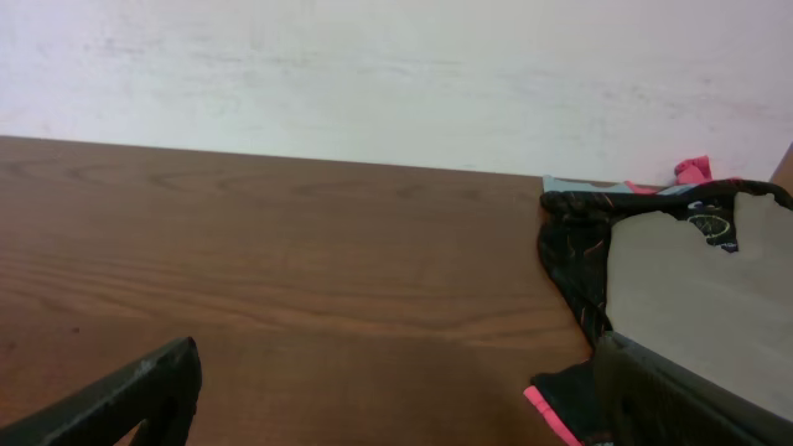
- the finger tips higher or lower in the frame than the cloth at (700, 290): lower
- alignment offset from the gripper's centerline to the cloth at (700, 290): right by 27.1 cm, down by 13.1 cm
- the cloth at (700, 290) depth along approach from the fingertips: 22.6 cm
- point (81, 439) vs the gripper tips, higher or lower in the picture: lower
